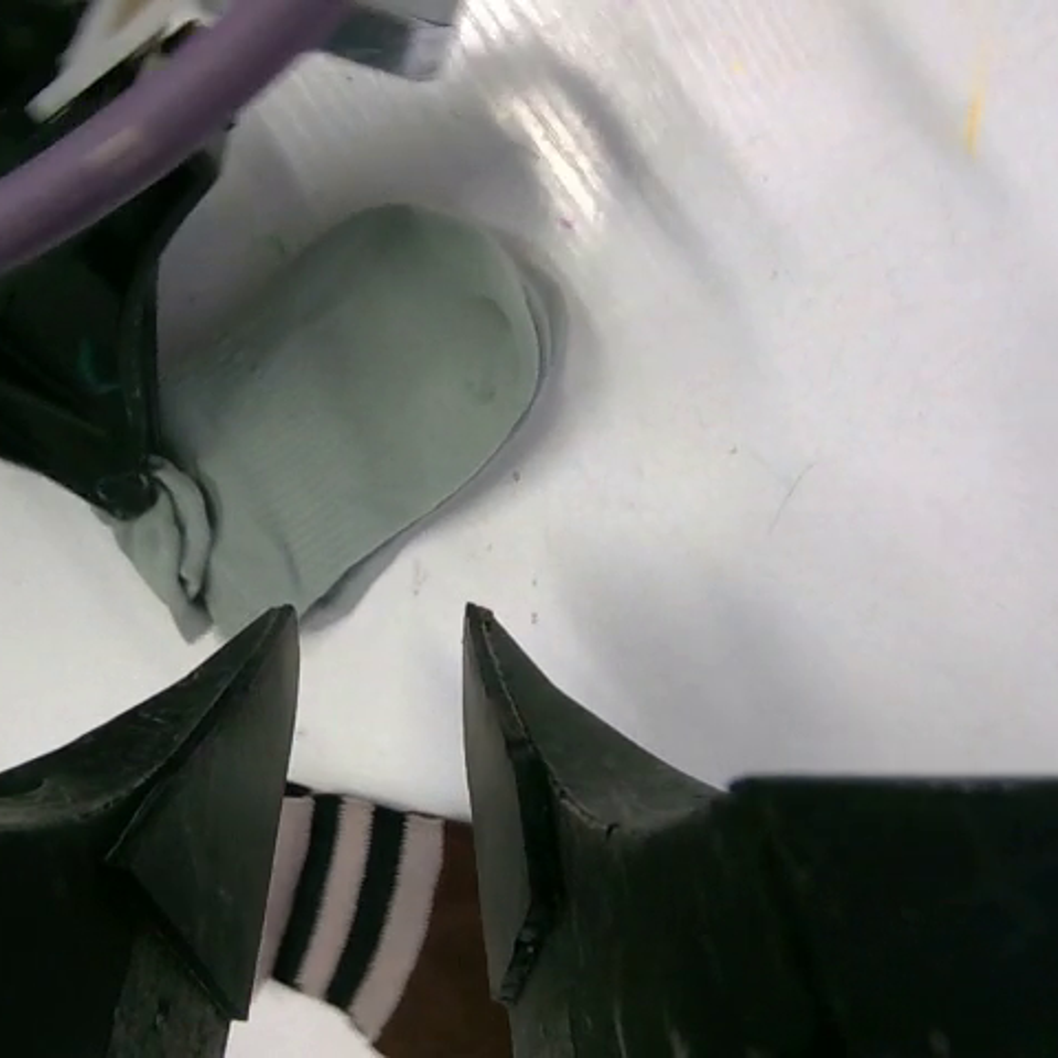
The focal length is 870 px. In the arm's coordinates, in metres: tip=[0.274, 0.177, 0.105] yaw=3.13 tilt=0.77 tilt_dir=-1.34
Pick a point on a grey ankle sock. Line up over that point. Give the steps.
Grey ankle sock: at (382, 364)
Spot straight below the gripper: (471, 546)
Error right in the picture: about -0.026 m
Error up in the picture: about 0.051 m
Picture right, in the arm's axes = (cos(yaw), sin(yaw)) = (cos(3.13), sin(3.13)) = (-1.000, 0.012)
Picture up, in the arm's axes = (-sin(yaw), cos(yaw)) = (-0.012, -1.000)
Move = error right * picture right + error up * picture up = -0.026 * (-1.000, 0.012) + 0.051 * (-0.012, -1.000) = (0.025, -0.051) m
Target = tip + move = (0.274, 0.177) + (0.025, -0.051) = (0.299, 0.126) m
Distance to move = sqrt(0.025^2 + (-0.051)^2) = 0.057 m
Lined up to begin with (within 0.02 m)? 0.057 >= 0.02, so no
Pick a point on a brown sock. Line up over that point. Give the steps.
Brown sock: at (373, 931)
Spot straight below the gripper: (471, 546)
Error right in the picture: about -0.028 m
Error up in the picture: about -0.116 m
Picture right, in the arm's axes = (cos(yaw), sin(yaw)) = (cos(3.13), sin(3.13)) = (-1.000, 0.012)
Picture up, in the arm's axes = (-sin(yaw), cos(yaw)) = (-0.012, -1.000)
Move = error right * picture right + error up * picture up = -0.028 * (-1.000, 0.012) + (-0.116) * (-0.012, -1.000) = (0.029, 0.116) m
Target = tip + move = (0.274, 0.177) + (0.029, 0.116) = (0.303, 0.293) m
Distance to move = sqrt(0.029^2 + 0.116^2) = 0.120 m
Lined up to begin with (within 0.02 m)? 0.120 >= 0.02, so no
